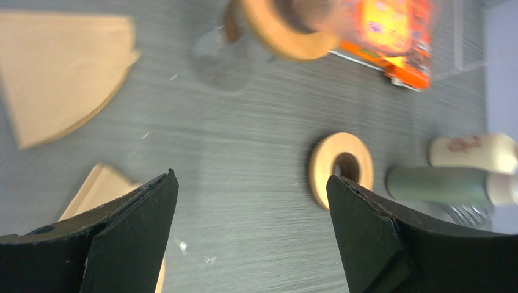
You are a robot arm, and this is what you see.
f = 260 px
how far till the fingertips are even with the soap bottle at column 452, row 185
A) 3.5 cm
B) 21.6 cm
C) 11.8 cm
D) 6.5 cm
C) 11.8 cm
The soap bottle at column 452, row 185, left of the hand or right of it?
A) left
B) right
B) right
